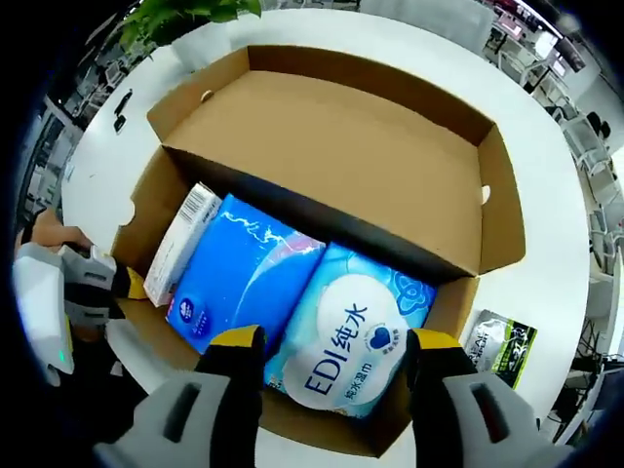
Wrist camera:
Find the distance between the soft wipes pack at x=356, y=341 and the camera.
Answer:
I'd say 12.4 centimetres.
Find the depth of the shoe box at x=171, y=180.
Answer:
The camera is 16.2 centimetres from the shoe box at x=171, y=180.
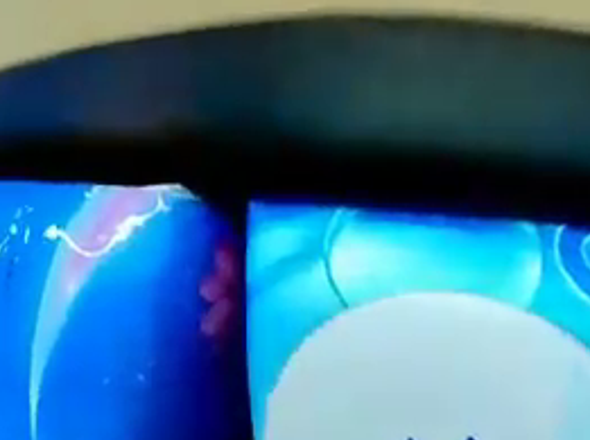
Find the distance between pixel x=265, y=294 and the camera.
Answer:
I'd say 7.6 centimetres.
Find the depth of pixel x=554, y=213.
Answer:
The camera is 6.4 centimetres from pixel x=554, y=213.
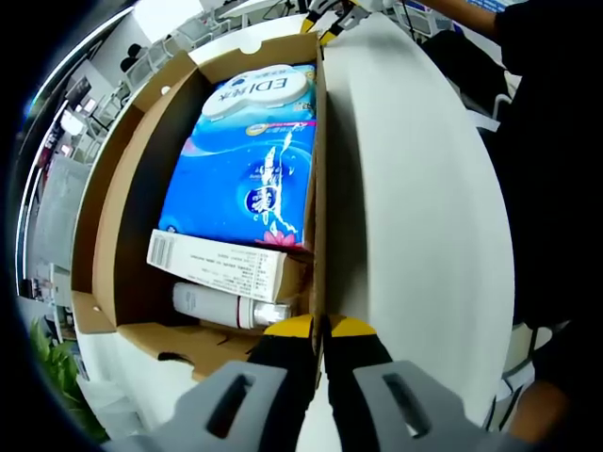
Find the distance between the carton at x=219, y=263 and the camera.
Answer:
I'd say 10.7 centimetres.
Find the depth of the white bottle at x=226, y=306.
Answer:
The camera is 13.5 centimetres from the white bottle at x=226, y=306.
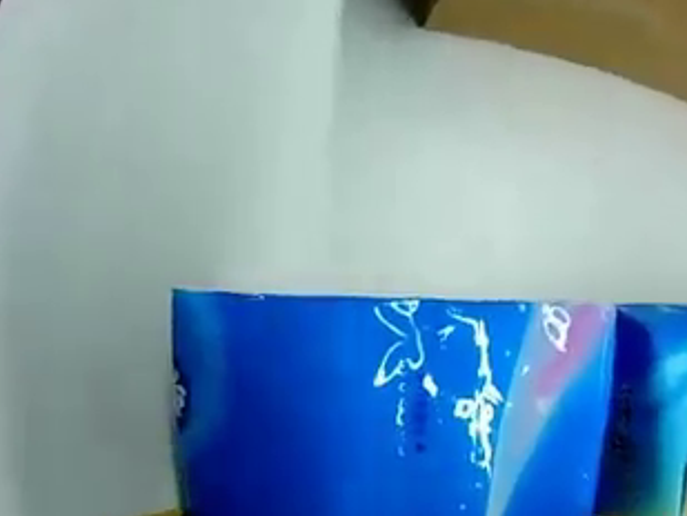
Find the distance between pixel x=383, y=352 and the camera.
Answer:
I'd say 8.6 centimetres.
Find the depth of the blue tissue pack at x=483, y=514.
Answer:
The camera is 8.1 centimetres from the blue tissue pack at x=483, y=514.
